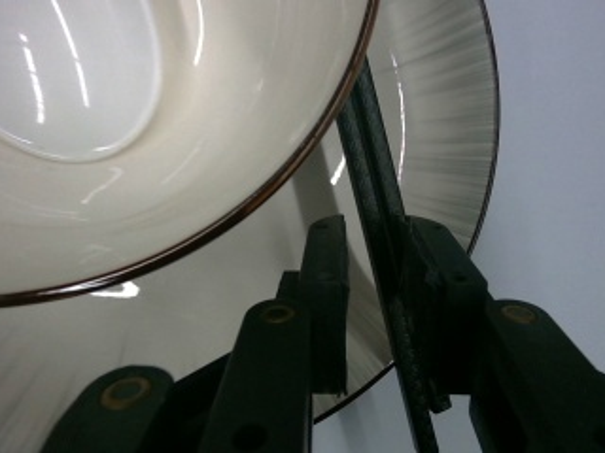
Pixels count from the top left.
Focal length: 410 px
Q: I'd like to know which is nearer the camera: the chopsticks located at (x=377, y=178) or the point at (x=600, y=259).
A: The chopsticks located at (x=377, y=178)
Q: What's the depth to the point at (x=358, y=336)? A rough figure will do. Write numbers in words.
A: Eleven centimetres
Q: Report the depth value at the point at (x=10, y=38). A rough figure will do. Write numbers in words.
A: Nine centimetres
Q: Does the point at (x=303, y=393) fall at a range of less than 9 centimetres from the camera? (yes/no)
A: Yes
Q: Is the point at (x=29, y=425) farther from the camera than the point at (x=554, y=231), or is it the other way around?
A: The point at (x=554, y=231)
Q: Tell me the distance from the camera to the point at (x=21, y=34). A rough figure will do. Write numbers in words.
A: Nine centimetres
Q: The point at (x=600, y=259) from the chopsticks located at (x=377, y=178), distance? A rough figure will do. Write numbers in words.
A: Thirteen centimetres
